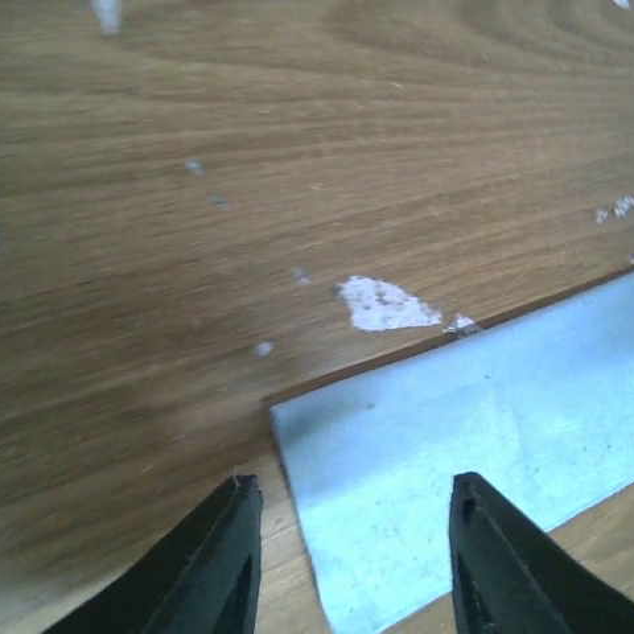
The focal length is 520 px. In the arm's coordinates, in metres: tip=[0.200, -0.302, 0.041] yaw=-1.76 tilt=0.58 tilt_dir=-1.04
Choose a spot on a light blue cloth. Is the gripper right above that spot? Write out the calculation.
Light blue cloth: at (555, 402)
Where the gripper would land: (301, 460)
Offset right in the picture ≈ 0.080 m
Offset up in the picture ≈ 0.005 m
Picture right, in the arm's axes = (cos(yaw), sin(yaw)) = (cos(-1.76), sin(-1.76)) = (-0.188, -0.982)
Picture up, in the arm's axes = (-sin(yaw), cos(yaw)) = (0.982, -0.188)
Move = offset right * picture right + offset up * picture up = 0.080 * (-0.188, -0.982) + 0.005 * (0.982, -0.188) = (-0.010, -0.080) m
New position = tip + move = (0.200, -0.302) + (-0.010, -0.080) = (0.190, -0.382) m
Length of the move = sqrt((-0.010)^2 + (-0.080)^2) = 0.081 m
Lined up (within 0.02 m)? 0.081 >= 0.02, so no
